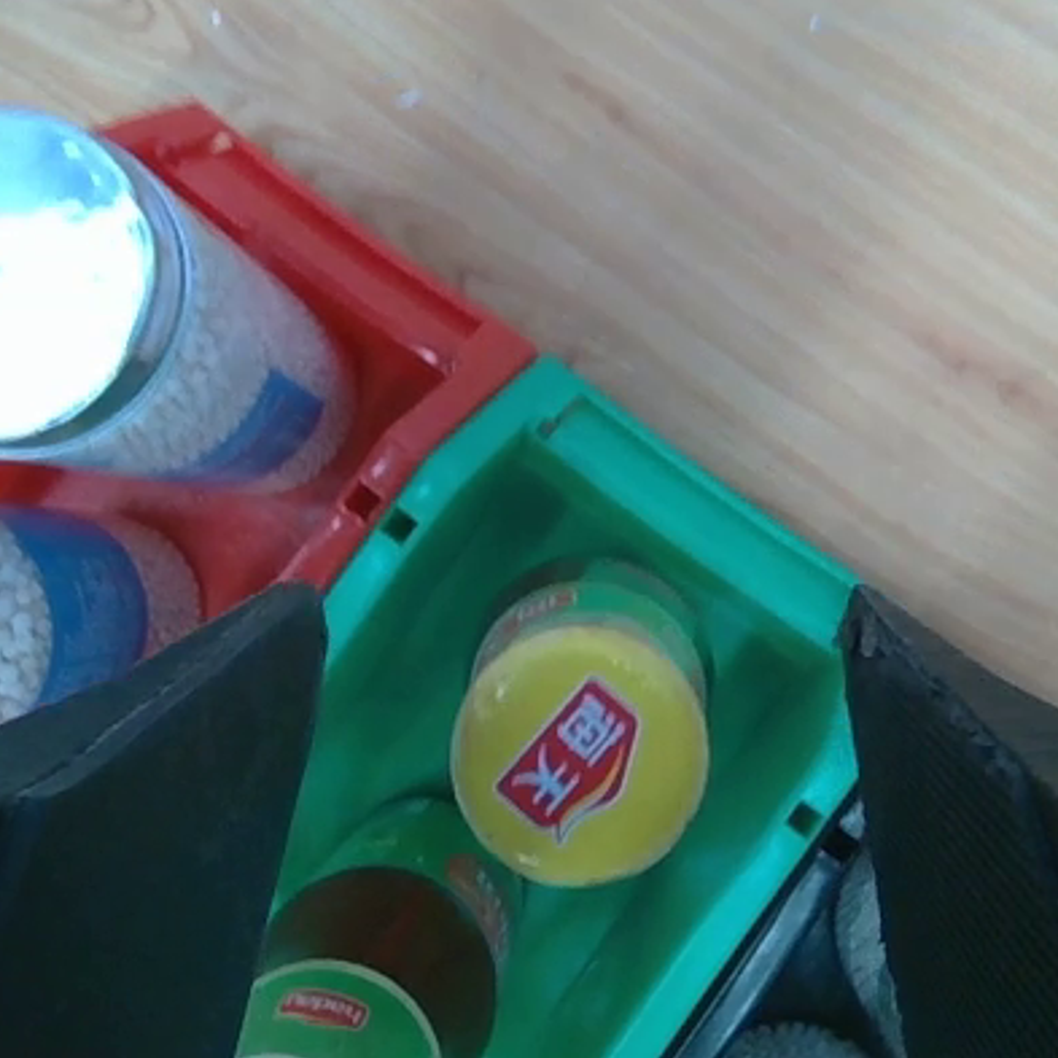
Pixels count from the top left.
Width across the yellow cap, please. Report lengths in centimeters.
To grasp the yellow cap, the gripper must open about 5.6 cm.
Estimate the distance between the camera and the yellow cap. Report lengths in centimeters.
The z-distance from the camera to the yellow cap is 25.5 cm.
